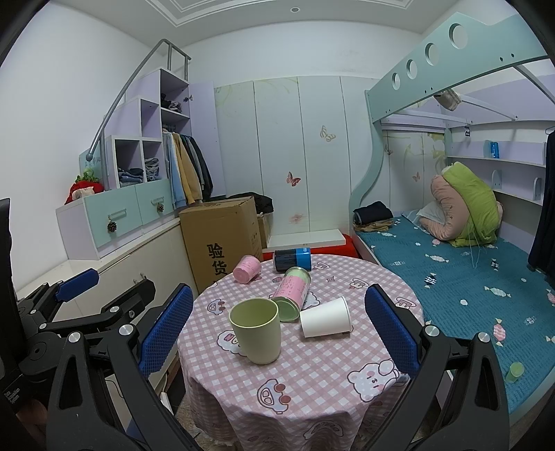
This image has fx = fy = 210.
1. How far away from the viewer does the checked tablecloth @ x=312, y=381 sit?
Approximately 0.27m
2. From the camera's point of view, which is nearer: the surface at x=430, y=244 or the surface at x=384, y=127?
The surface at x=430, y=244
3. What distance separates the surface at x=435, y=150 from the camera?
Approximately 1.62m
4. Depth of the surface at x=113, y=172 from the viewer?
Approximately 0.85m
